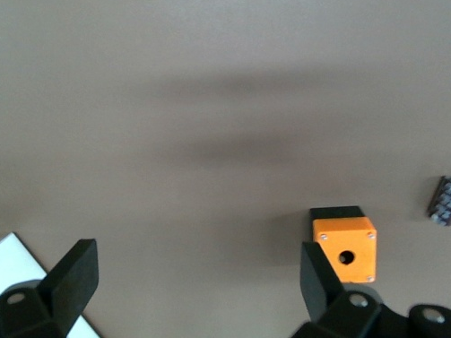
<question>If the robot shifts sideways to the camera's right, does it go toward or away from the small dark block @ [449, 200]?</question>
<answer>Toward</answer>
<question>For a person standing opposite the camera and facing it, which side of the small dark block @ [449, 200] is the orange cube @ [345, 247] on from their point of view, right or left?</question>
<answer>Right</answer>
